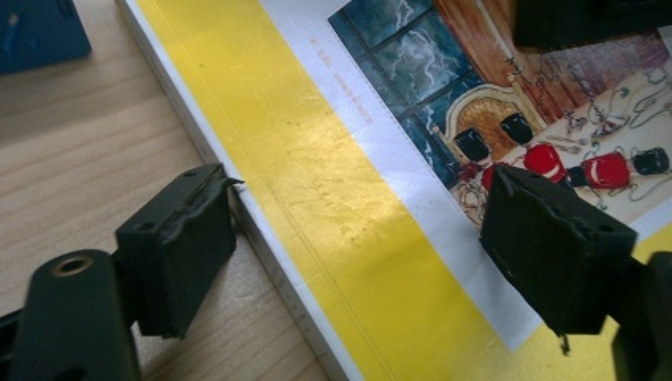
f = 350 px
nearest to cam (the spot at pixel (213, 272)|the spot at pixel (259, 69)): The spot at pixel (213, 272)
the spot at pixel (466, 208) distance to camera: 10.2 centimeters
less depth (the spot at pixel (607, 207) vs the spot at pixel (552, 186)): The spot at pixel (552, 186)
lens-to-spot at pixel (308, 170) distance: 9.7 centimeters
